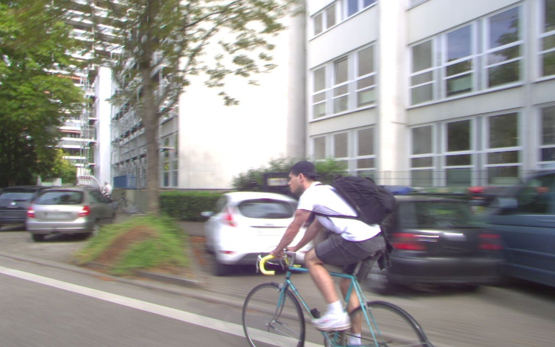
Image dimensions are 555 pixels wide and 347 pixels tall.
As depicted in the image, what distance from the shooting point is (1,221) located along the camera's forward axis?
493 inches

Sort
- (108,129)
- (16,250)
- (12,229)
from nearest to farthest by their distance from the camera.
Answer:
(16,250), (12,229), (108,129)

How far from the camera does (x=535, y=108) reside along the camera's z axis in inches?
513

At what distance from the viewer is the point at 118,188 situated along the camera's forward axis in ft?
91.3

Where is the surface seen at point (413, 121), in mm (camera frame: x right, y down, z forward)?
(6353, -2308, 17359)

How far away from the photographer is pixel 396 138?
681 inches

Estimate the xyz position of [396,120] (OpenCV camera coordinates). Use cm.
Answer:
(551, -237, 1729)

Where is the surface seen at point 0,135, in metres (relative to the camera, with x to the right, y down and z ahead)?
(-15.97, -2.10, 21.79)

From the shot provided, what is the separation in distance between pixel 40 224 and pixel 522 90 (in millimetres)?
15980

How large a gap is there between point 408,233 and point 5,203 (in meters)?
14.3

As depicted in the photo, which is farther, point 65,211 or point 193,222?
point 193,222

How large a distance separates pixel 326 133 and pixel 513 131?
8.67 metres

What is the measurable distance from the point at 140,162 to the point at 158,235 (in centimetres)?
2313

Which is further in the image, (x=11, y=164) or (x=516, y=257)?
(x=11, y=164)

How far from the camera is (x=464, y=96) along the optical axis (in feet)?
49.9

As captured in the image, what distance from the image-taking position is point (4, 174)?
944 inches

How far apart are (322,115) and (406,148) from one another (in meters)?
7.70

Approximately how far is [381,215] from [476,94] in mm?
14478

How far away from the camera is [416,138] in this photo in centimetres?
1790

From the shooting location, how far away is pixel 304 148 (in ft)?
76.5

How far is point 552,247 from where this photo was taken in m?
5.04

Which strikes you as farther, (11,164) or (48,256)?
(11,164)

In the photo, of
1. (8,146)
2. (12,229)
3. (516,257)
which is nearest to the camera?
(516,257)
